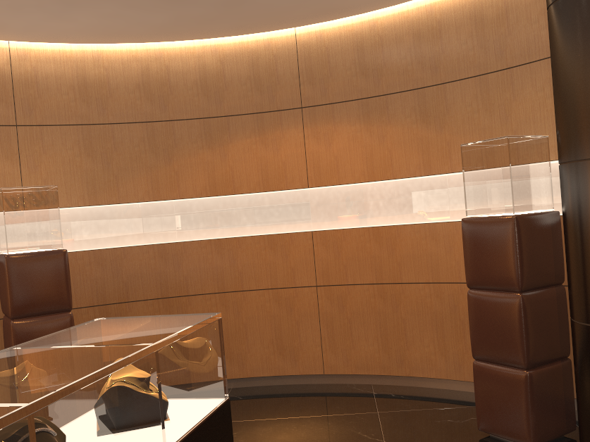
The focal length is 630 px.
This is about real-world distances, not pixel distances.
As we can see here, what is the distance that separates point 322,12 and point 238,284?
2575 millimetres

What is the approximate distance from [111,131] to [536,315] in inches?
157

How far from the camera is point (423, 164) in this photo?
5.34 meters

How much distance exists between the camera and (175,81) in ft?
19.4

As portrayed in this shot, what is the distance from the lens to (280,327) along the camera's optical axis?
5.90 metres

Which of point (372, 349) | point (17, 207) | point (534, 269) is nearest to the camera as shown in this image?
point (534, 269)

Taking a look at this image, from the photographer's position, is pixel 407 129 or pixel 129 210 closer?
pixel 407 129

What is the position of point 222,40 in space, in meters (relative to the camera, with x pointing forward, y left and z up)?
(5.91, 0.68, 1.70)

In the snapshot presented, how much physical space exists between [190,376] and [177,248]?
143 inches

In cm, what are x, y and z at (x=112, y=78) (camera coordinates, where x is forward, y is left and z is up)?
(580, 169, 132)

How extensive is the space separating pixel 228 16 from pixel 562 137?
3042mm

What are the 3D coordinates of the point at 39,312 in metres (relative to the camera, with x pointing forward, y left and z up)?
(4.73, 1.94, -0.69)

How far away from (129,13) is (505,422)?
13.4 feet

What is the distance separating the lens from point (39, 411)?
1.51 meters

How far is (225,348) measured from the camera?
5.94 meters

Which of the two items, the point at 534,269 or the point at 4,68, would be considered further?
the point at 4,68

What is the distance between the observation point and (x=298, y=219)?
5.84 metres

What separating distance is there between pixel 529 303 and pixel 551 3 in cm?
178

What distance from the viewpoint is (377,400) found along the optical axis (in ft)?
17.2

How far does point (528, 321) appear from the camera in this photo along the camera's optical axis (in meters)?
3.90

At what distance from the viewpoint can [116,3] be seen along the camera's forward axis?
4.71 m

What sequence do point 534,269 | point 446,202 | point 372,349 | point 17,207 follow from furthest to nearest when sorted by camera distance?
point 372,349 → point 446,202 → point 17,207 → point 534,269

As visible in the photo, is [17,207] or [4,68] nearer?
[17,207]
